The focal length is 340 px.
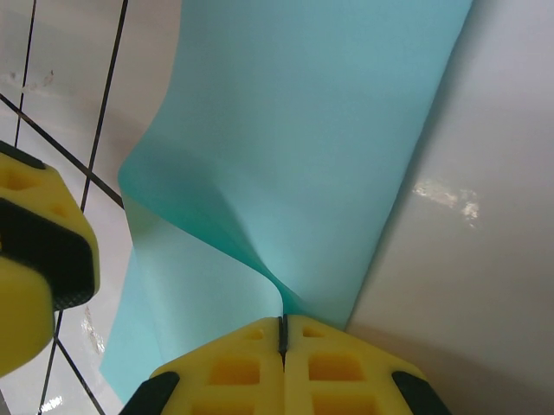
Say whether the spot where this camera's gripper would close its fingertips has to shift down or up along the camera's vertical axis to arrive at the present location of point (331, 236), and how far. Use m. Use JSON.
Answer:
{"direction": "up", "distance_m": 0.028}

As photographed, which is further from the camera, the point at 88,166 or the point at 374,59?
the point at 88,166

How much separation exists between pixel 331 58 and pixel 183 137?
0.060 m

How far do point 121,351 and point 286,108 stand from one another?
0.421 ft

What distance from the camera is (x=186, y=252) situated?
12.2cm

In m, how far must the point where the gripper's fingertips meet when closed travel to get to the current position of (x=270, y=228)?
0.030

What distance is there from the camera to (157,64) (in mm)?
130

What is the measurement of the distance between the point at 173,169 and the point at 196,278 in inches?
1.61

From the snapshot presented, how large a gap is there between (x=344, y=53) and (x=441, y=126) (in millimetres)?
31

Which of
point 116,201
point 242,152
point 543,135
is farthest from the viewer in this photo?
point 116,201

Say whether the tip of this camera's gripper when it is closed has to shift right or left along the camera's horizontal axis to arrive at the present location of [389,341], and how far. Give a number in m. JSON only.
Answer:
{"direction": "right", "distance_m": 0.025}

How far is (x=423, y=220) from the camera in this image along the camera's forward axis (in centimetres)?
7.5

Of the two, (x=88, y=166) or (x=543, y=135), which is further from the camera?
(x=88, y=166)

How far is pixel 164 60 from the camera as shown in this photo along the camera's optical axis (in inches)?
5.00

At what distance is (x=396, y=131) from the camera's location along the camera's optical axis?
78 millimetres

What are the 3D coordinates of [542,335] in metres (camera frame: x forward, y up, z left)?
(0.063, -0.023, -0.050)

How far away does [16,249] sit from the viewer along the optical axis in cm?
7.1

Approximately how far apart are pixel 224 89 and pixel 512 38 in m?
0.076

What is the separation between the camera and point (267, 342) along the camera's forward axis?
2.94 inches

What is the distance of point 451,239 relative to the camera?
72 millimetres

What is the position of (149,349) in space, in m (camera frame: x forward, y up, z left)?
(0.138, -0.056, 0.052)

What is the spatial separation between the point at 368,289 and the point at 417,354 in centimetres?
1.8

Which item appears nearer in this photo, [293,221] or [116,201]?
[293,221]

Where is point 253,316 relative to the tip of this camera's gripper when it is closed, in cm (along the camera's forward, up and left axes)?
(1.3, 0.2, 0.9)

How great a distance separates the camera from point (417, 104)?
0.247 ft

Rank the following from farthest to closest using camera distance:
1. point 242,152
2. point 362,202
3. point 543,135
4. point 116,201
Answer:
point 116,201 > point 242,152 > point 362,202 > point 543,135

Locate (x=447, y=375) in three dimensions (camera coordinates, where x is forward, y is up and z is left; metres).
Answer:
(0.073, -0.035, -0.037)
